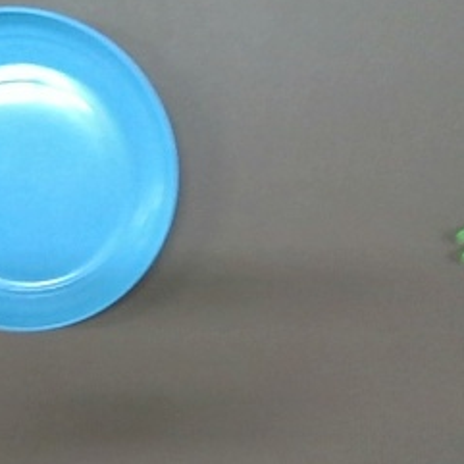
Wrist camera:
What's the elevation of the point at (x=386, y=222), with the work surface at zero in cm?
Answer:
0.0
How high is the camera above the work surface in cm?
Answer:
49.2
